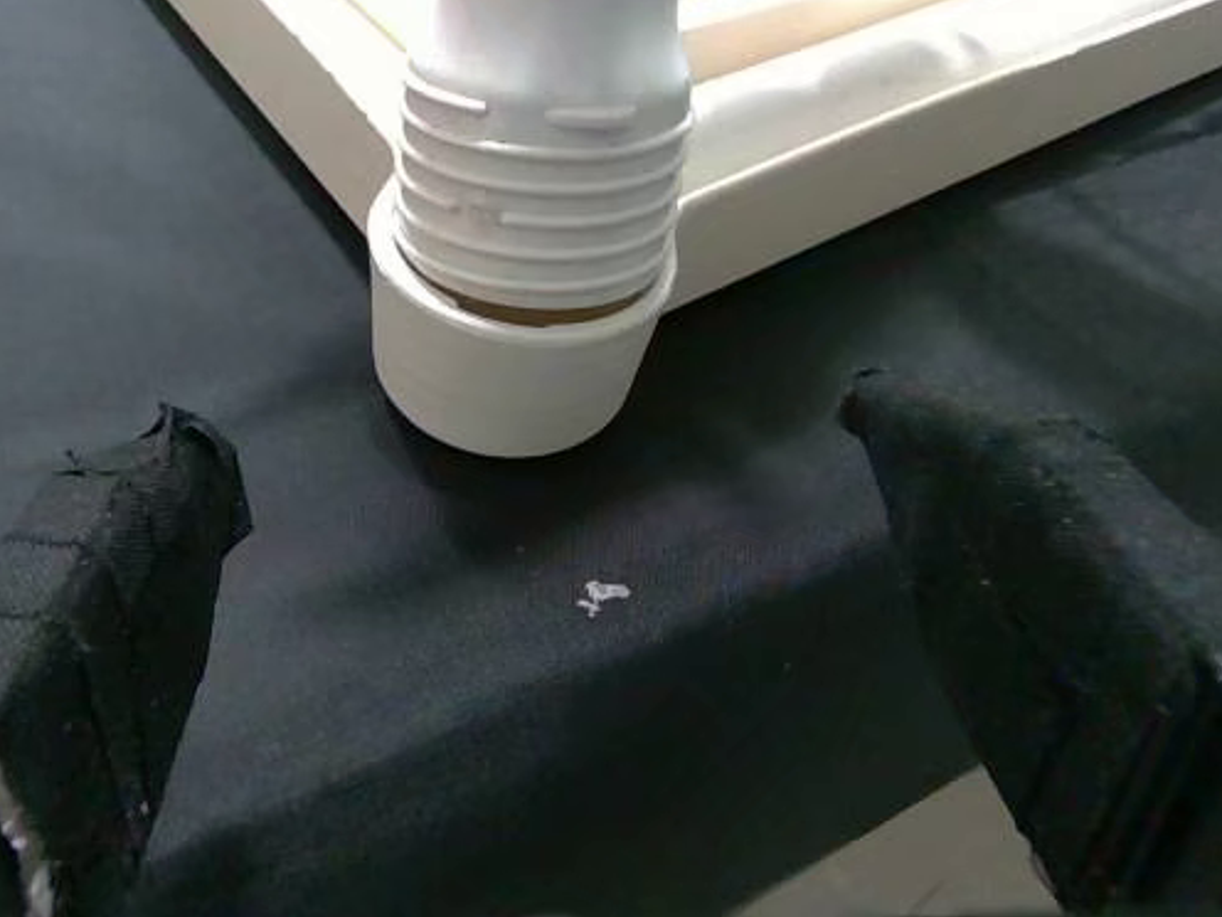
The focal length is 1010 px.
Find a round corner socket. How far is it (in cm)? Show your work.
Location: (511, 390)
Opposite edges: (372, 304), (639, 365)
Size in the image = √((639 − 372)² + (365 − 304)²) = 274 px
Actual size ≈ 4.5 cm
Depth = focal length × actual size ÷ size in the image = 1010 × 4.5 ÷ 274 = 16.6 cm
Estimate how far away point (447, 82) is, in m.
0.129
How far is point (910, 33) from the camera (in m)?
0.212
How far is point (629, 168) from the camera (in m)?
0.133
